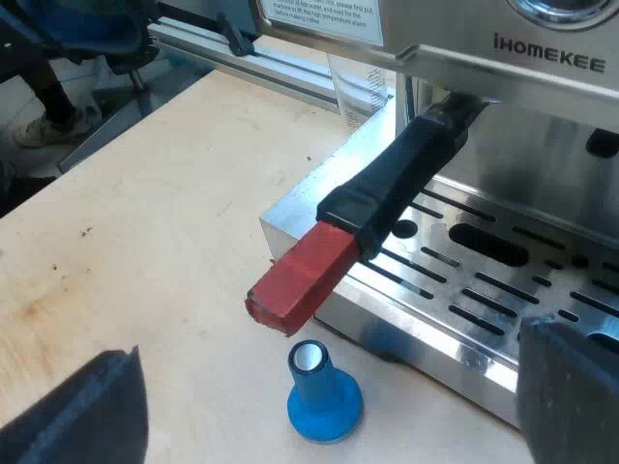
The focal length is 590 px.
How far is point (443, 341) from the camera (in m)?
0.358
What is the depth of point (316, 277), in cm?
22.0
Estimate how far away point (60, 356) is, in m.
0.473
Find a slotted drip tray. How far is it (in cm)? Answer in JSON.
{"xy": [464, 290], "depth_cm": 37.8}
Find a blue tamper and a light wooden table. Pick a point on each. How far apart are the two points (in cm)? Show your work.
Blue tamper: at (323, 394), depth ≈ 36.0 cm
Light wooden table: at (145, 232), depth ≈ 55.4 cm
Offset in the image plane ≈ 19.4 cm
Depth offset = 55.4 - 36.0 = 19.4 cm
Distance = sqrt(offset in the image plane^2 + depth offset^2) = sqrt(19.4^2 + 19.4^2) = 27.4 cm
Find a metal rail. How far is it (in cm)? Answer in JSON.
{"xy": [280, 60], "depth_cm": 66.2}
